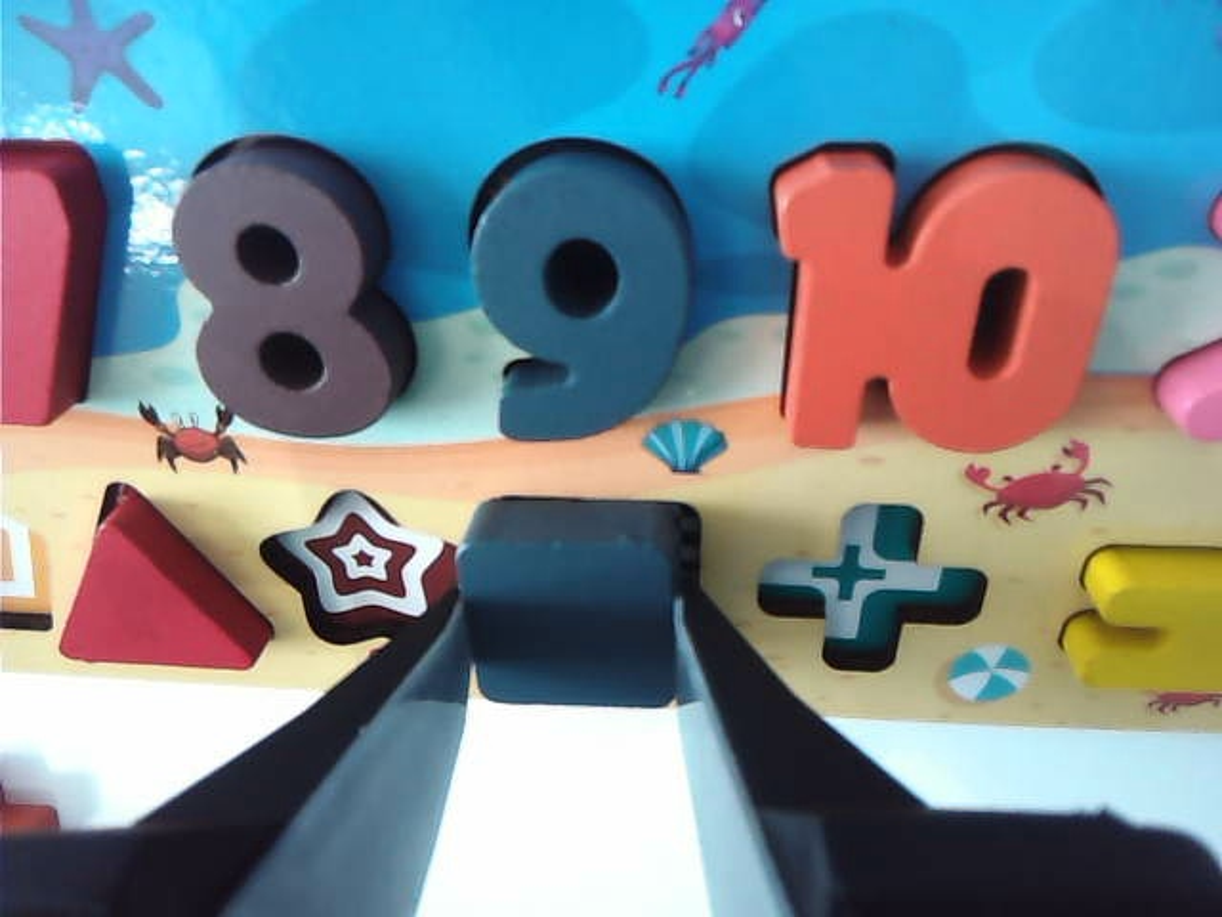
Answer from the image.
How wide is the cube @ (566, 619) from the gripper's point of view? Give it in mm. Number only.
30
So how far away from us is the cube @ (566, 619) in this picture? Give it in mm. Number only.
121
